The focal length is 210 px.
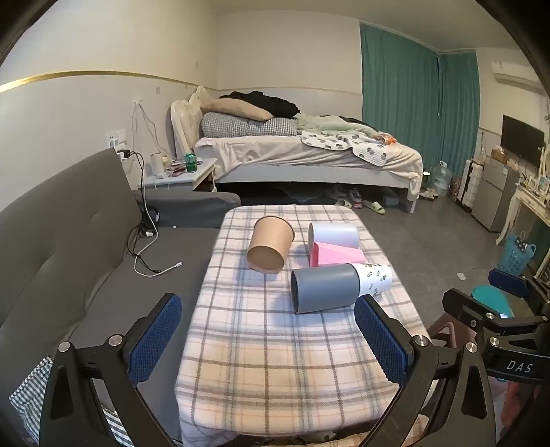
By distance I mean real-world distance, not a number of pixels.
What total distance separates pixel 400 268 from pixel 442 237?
75.0 cm

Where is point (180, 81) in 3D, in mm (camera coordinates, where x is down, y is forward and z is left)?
(-1377, 1410, 776)

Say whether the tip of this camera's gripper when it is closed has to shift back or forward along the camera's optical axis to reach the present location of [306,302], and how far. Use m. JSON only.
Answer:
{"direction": "forward", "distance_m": 0.164}

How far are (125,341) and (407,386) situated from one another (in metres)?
0.100

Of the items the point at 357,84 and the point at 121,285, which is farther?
the point at 357,84

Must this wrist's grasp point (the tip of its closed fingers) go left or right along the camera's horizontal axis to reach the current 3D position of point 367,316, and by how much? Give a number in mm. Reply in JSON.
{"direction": "right", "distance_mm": 50}

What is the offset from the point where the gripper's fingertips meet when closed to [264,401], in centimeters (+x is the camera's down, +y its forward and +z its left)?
(17.4, 7.6, 0.3)

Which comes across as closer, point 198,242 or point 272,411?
point 272,411

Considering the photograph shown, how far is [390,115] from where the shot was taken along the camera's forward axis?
98.75 inches

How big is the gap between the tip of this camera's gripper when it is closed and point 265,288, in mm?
256

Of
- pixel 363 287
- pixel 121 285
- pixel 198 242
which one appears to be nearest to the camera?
pixel 363 287

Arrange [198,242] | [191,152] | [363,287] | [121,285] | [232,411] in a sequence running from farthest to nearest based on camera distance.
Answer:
1. [191,152]
2. [198,242]
3. [121,285]
4. [363,287]
5. [232,411]

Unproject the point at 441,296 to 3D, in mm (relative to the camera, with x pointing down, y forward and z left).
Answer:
(356, 873, -1004)

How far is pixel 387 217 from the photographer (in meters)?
1.640

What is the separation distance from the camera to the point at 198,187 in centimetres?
131.0

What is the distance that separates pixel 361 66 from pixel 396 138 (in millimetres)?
1287

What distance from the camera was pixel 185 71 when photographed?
57.23 inches

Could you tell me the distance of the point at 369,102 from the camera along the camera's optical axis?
2.452 meters

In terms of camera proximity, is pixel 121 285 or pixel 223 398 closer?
pixel 223 398

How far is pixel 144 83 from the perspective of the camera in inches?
37.31

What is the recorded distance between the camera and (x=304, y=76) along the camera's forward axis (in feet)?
7.588

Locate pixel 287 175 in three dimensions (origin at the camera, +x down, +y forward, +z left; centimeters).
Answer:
(-46.1, 159.6, -15.8)

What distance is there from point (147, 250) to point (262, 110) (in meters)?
1.432

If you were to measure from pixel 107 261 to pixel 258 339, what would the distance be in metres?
0.734

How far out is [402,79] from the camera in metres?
2.129

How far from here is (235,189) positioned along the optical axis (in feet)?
6.592

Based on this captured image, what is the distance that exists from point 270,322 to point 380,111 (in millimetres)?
3459
